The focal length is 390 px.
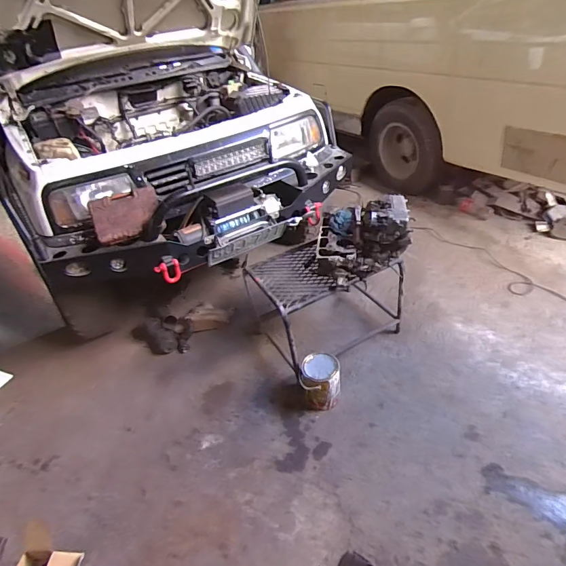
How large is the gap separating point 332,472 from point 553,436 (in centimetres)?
88.3

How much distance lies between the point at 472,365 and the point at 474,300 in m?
0.55

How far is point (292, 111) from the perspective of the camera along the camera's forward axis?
2.05m

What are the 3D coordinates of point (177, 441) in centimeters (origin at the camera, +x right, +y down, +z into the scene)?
(-48.1, 72.2, 177.9)

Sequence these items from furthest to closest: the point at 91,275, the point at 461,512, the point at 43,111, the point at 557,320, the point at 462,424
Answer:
1. the point at 43,111
2. the point at 557,320
3. the point at 91,275
4. the point at 462,424
5. the point at 461,512

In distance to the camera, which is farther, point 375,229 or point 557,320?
point 557,320

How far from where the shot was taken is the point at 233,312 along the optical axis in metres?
2.30

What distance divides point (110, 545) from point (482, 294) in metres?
2.16

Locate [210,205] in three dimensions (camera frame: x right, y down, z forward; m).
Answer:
(-0.311, -0.334, 1.682)

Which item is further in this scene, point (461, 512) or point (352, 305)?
point (352, 305)

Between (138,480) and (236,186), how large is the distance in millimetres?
1319

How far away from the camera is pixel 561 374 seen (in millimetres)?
1792

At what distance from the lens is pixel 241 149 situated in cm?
160.7

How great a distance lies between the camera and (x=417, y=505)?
1382 mm

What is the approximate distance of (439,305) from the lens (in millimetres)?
2237

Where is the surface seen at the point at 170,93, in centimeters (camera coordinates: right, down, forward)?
(-69.5, -116.3, 240.3)

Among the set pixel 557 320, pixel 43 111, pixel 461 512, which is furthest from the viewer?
pixel 43 111

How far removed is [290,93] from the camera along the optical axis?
2.18m

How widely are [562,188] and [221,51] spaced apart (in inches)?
85.62

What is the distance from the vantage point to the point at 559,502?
1.36 metres

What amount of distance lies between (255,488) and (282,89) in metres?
1.98

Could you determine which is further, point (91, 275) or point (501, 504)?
point (91, 275)

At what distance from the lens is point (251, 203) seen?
1.80 metres
